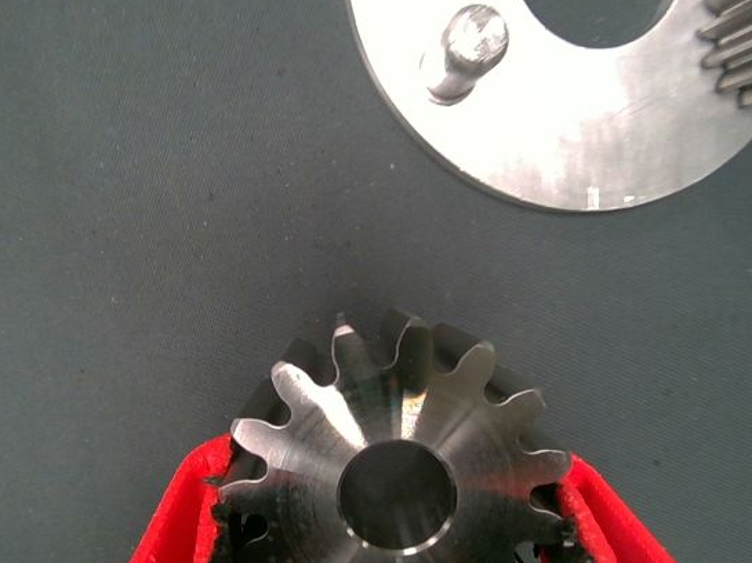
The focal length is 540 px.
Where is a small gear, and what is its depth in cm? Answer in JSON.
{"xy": [404, 465], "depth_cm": 7.5}
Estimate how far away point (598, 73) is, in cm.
15.1
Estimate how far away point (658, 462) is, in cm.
17.5
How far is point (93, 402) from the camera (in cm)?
15.3
